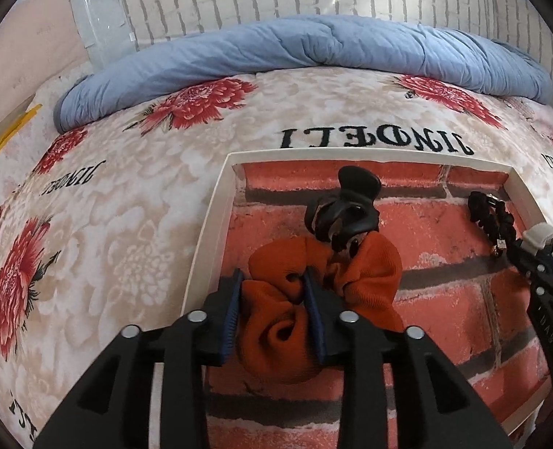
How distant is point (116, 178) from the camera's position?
25.3 cm

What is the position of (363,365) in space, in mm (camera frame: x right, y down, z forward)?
(26, 42, 53)

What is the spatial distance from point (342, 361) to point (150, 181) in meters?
0.257

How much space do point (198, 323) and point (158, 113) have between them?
1.568 ft

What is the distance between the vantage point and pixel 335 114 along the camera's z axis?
28.0cm

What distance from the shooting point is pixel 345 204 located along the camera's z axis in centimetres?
12.9

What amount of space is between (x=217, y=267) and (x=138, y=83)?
62.3 centimetres

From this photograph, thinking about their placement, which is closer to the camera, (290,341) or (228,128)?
(290,341)

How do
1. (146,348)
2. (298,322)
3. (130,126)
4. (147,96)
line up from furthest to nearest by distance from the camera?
1. (147,96)
2. (130,126)
3. (298,322)
4. (146,348)

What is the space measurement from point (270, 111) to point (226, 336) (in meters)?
0.314

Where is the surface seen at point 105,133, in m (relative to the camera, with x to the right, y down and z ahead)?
(-0.427, -0.226, 0.409)

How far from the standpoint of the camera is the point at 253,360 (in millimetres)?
81

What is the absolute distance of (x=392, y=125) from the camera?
25.0 cm

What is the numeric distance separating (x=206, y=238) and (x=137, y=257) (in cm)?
8.4

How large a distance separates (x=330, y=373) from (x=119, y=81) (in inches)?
30.90

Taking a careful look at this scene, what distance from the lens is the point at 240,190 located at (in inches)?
7.65

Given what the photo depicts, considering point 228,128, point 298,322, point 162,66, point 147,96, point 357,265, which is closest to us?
point 298,322

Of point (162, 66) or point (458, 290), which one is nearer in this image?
point (458, 290)

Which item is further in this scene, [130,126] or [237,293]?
[130,126]

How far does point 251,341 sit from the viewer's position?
0.084 meters

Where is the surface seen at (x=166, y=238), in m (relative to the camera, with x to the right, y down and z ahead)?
(-0.093, 0.012, 0.176)

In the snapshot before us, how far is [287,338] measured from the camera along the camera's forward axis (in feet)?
0.273

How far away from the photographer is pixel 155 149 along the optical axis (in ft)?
0.921
